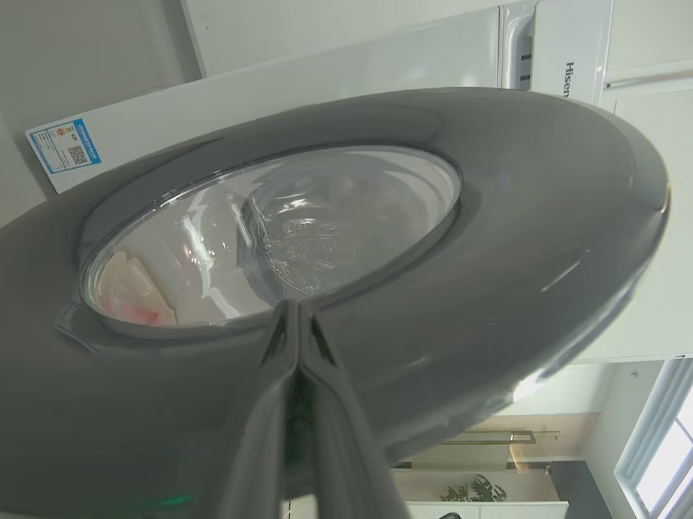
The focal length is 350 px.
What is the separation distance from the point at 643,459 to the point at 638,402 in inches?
20.01

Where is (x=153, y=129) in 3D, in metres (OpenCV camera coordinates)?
(-0.257, -0.175, 0.450)

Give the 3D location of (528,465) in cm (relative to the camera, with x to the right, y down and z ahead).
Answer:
(195.0, 222.6, 386.9)

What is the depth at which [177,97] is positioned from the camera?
17.13 inches

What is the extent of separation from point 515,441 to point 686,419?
1.573 meters

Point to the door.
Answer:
[491,215]

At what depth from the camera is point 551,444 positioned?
12.060 feet

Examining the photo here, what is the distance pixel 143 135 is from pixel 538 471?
15.716 ft

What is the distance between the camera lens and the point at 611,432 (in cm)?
319.7

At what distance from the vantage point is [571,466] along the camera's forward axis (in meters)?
3.689

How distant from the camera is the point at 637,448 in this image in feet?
9.679

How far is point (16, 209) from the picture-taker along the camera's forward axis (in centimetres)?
47.6

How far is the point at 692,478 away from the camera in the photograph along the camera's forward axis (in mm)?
2429

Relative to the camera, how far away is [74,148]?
456 mm
